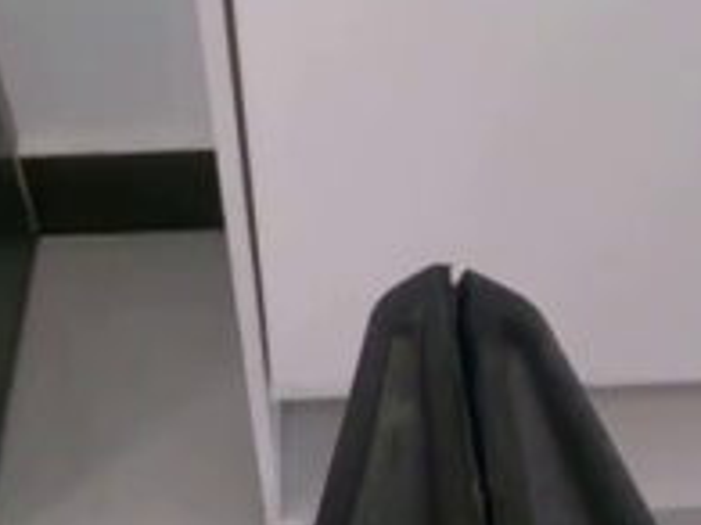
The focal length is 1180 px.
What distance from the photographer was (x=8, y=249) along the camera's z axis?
0.90 metres

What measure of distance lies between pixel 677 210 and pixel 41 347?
519mm

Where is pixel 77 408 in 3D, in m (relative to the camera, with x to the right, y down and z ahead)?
(-0.201, 0.108, 0.863)

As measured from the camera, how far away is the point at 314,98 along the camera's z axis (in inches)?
21.49

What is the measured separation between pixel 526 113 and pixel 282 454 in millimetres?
305

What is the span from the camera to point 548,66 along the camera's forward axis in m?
0.53

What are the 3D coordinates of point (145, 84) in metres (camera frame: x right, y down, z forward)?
(-0.154, -0.133, 0.904)

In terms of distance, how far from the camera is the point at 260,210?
1.964ft

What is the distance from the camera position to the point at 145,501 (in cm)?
80.9

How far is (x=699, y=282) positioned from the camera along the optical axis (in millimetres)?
630

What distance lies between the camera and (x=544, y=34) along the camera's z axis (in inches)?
20.39

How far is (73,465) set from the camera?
831 mm

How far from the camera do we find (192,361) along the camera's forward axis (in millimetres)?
892

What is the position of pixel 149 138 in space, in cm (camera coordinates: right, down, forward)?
(-15.8, -9.6, 93.8)
